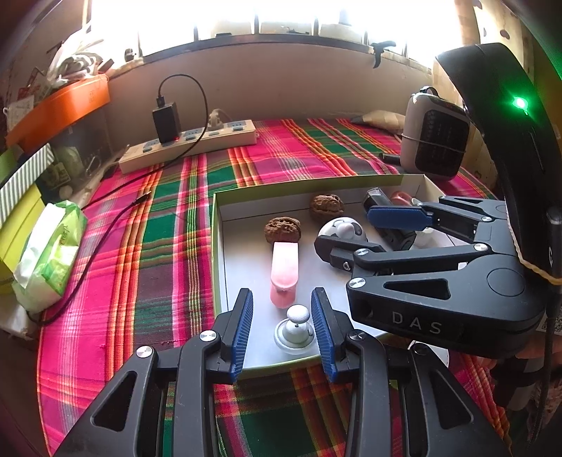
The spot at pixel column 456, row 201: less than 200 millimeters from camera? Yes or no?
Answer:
Yes
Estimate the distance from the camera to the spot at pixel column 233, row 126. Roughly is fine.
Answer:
344 millimeters
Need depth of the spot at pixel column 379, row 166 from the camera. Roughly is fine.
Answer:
290 millimeters
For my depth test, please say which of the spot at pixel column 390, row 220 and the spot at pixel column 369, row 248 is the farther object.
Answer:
The spot at pixel column 390, row 220
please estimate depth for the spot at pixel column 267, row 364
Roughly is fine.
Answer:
120 millimeters
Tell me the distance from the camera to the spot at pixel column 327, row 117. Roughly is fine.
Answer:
476 millimeters
